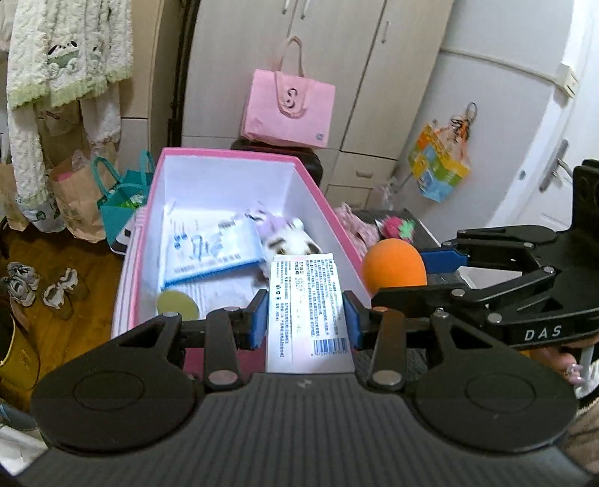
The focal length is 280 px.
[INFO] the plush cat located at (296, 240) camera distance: 0.324 m.
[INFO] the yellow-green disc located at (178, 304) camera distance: 0.260 m.
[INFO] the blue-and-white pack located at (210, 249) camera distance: 0.324 m.
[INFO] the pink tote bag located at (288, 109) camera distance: 0.948 m.
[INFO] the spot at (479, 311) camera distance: 0.109 m.
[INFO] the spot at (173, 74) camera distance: 1.058 m.
